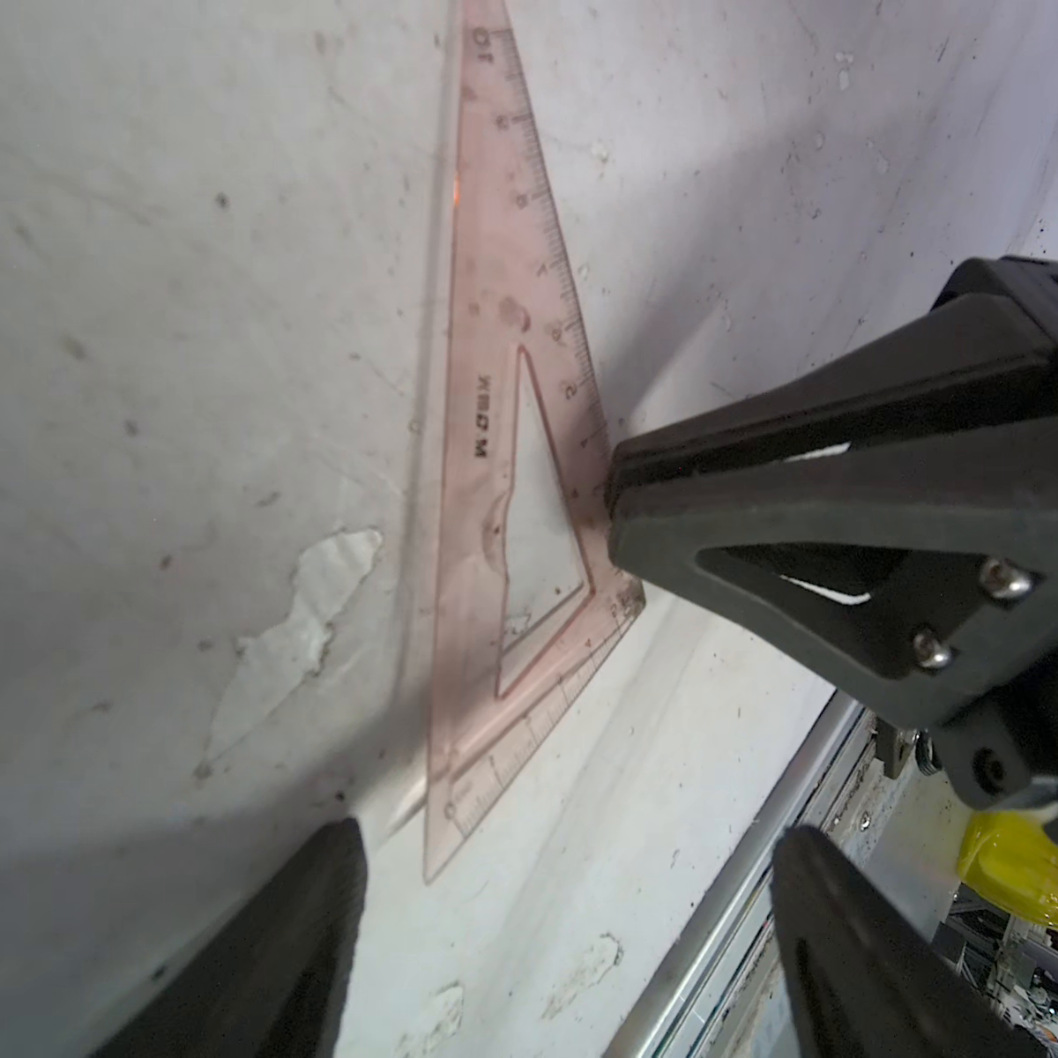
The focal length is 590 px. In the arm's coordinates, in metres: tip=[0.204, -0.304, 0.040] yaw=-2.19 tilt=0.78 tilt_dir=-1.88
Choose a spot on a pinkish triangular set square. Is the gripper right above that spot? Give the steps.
Pinkish triangular set square: pixel (466, 460)
Going straight down, the gripper lands at: (479, 775)
Error right in the picture: about 0.000 m
Error up in the picture: about 0.057 m
Picture right, in the arm's axes = (cos(yaw), sin(yaw)) = (cos(-2.19), sin(-2.19)) = (-0.580, -0.814)
Picture up, in the arm's axes = (-sin(yaw), cos(yaw)) = (0.814, -0.580)
Move = error right * picture right + error up * picture up = 0.000 * (-0.580, -0.814) + 0.057 * (0.814, -0.580) = (0.046, -0.033) m
Goal = tip + move = (0.204, -0.304) + (0.046, -0.033) = (0.250, -0.337) m
Distance to move = sqrt(0.046^2 + (-0.033)^2) = 0.057 m
Lined up (within 0.02 m)? 0.057 >= 0.02, so no
